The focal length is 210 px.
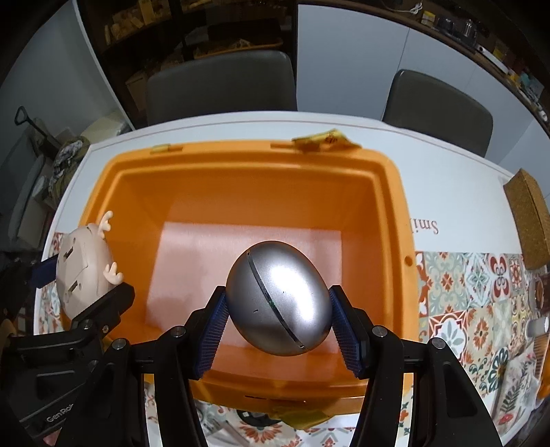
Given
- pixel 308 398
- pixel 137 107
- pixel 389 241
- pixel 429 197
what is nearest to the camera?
pixel 308 398

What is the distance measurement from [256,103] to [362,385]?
522 mm

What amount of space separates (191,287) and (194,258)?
0.040m

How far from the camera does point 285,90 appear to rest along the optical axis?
397mm

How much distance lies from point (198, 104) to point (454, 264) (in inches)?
24.50

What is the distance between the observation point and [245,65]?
35.1 centimetres

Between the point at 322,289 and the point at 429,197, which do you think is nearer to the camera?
the point at 322,289

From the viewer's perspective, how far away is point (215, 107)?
1.377 ft

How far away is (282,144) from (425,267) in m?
0.269

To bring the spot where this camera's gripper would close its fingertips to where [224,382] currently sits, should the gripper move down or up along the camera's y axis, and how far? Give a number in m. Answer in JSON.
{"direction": "down", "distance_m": 0.052}

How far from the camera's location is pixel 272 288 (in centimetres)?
9.6

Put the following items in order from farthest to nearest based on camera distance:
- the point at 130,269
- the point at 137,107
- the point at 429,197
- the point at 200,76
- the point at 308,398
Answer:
the point at 137,107
the point at 200,76
the point at 429,197
the point at 130,269
the point at 308,398

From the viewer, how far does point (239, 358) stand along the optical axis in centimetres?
21.7

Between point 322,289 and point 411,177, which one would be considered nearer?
point 322,289

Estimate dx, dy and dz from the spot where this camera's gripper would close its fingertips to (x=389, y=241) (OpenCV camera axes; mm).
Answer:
(80, -33, 11)

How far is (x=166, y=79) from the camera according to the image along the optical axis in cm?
34.9

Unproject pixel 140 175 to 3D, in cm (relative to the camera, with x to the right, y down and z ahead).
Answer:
(-14.5, -6.5, 18.2)

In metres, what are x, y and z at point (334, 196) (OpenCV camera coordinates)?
(0.055, -0.039, 0.199)

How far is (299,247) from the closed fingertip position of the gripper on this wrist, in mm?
142

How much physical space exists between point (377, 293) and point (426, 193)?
28.9cm

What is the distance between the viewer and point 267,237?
0.894 ft

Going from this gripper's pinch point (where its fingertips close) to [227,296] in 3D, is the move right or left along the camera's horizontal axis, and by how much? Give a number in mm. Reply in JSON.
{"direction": "left", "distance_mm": 27}

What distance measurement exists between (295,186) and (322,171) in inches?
1.27

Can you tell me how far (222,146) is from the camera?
0.164 metres

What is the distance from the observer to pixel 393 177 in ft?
0.485

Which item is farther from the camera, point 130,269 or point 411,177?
point 411,177

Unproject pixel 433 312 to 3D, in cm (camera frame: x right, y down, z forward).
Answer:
(22.7, 11.1, 23.5)
